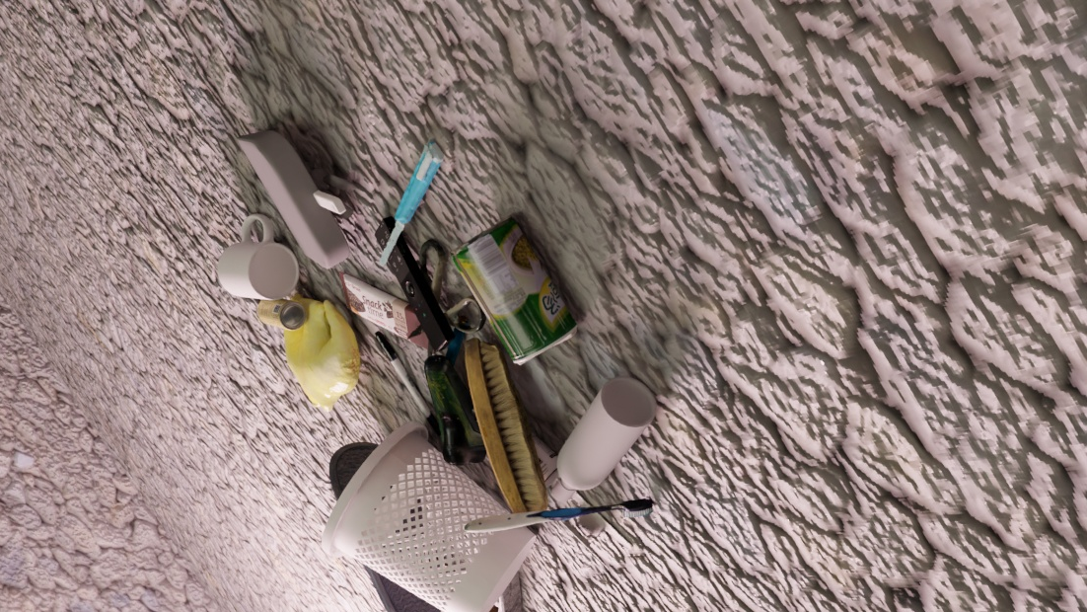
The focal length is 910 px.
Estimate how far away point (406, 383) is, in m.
1.113
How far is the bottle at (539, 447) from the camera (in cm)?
97.7
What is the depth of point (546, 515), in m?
0.890
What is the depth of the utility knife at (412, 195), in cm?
90.5
